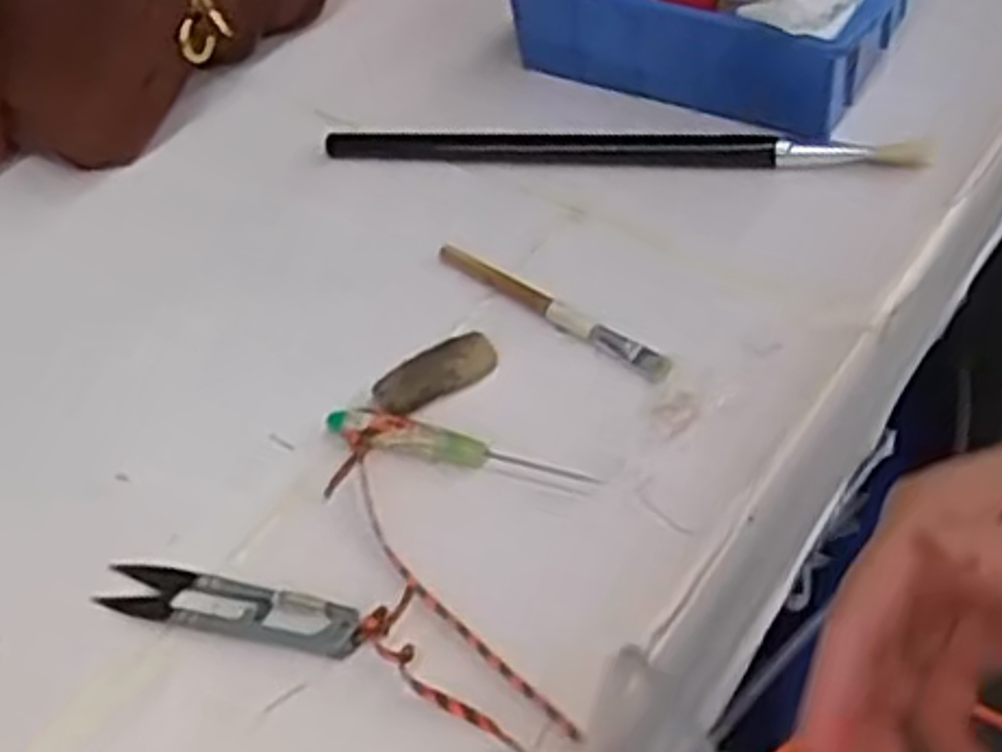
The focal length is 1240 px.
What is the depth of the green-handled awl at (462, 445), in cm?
48.3
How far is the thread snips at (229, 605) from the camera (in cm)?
44.1
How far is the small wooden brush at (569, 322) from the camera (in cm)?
54.2
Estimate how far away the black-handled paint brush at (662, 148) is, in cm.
61.3
